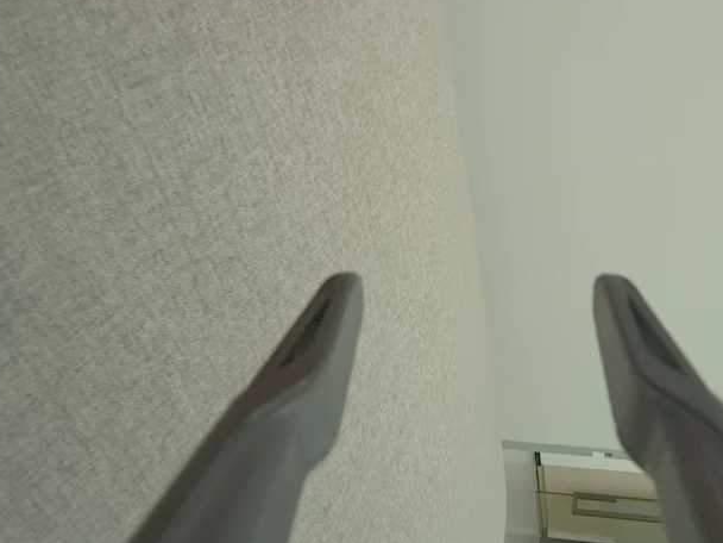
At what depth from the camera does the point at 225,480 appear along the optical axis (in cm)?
6.9

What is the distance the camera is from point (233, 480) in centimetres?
6.9

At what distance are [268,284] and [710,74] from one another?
63.2 centimetres

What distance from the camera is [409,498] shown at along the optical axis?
0.971ft

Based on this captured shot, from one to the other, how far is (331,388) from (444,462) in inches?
10.97

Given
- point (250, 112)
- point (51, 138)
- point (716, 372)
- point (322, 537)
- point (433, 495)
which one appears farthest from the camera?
point (716, 372)

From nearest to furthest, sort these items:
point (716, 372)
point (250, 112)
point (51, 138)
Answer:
1. point (51, 138)
2. point (250, 112)
3. point (716, 372)

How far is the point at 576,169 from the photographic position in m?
0.714

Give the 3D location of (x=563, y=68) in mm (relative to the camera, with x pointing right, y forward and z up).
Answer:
(237, 651, 241)

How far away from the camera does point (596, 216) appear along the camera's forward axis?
735mm

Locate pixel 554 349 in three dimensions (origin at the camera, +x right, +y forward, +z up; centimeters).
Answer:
(30.1, 87.0, -12.1)

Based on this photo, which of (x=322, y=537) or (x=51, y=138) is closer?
(x=51, y=138)

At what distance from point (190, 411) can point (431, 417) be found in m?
0.179

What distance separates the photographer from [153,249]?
5.92 inches

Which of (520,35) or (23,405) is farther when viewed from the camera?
(520,35)

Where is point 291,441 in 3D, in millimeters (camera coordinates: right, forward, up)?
(-9, 76, -22)

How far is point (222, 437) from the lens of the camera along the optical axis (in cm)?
7.5

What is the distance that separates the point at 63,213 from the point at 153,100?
34mm

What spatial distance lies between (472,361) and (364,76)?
23.5 cm

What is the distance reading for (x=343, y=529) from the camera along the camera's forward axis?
0.787 feet

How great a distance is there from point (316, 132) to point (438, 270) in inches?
5.44

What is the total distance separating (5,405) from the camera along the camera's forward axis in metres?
0.127

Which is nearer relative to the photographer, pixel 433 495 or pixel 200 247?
pixel 200 247
